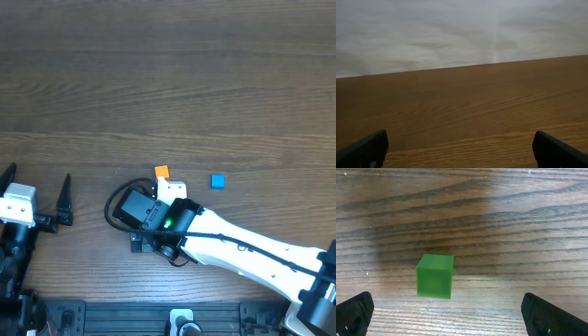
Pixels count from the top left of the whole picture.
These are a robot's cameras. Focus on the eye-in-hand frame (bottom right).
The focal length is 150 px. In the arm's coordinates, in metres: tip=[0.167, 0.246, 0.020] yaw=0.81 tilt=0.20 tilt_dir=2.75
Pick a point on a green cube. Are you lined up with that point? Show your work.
Green cube: at (435, 276)
Where the gripper would land: (449, 290)
Gap right in the picture ≈ -0.010 m
Gap up in the picture ≈ 0.011 m
Picture right, in the arm's axes = (cos(yaw), sin(yaw)) = (cos(0.81), sin(0.81)) = (0.689, 0.724)
Picture up, in the arm's axes = (-sin(yaw), cos(yaw)) = (-0.724, 0.689)
Move = gap right · picture right + gap up · picture up = -0.010 · (0.689, 0.724) + 0.011 · (-0.724, 0.689) = (-0.015, 0.000) m
Target = tip + move = (0.167, 0.246) + (-0.015, 0.000) = (0.152, 0.246) m
Length of the move = √((-0.015)² + 0.000²) = 0.015 m
Lined up (within 0.02 m)? 0.015 < 0.02, so yes
